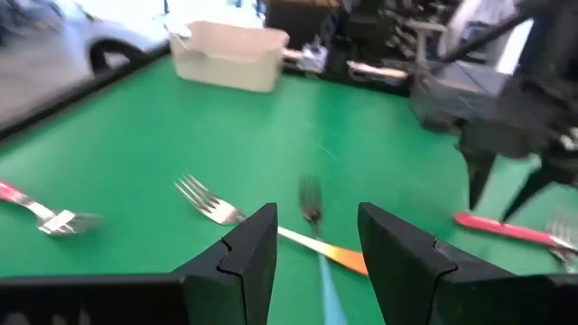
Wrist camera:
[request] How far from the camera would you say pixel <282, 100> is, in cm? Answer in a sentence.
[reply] From the viewpoint of this photo, pixel <282, 100> is 51 cm away.
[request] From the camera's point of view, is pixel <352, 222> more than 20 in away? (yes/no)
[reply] No.
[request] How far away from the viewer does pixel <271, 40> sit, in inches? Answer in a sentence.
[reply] The distance between the lens and pixel <271, 40> is 23 in.
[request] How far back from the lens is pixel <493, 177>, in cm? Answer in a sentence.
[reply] The depth of pixel <493, 177> is 41 cm.
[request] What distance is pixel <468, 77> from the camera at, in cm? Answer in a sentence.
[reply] The estimated depth of pixel <468, 77> from the camera is 57 cm.
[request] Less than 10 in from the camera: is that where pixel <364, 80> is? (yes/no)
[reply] No.
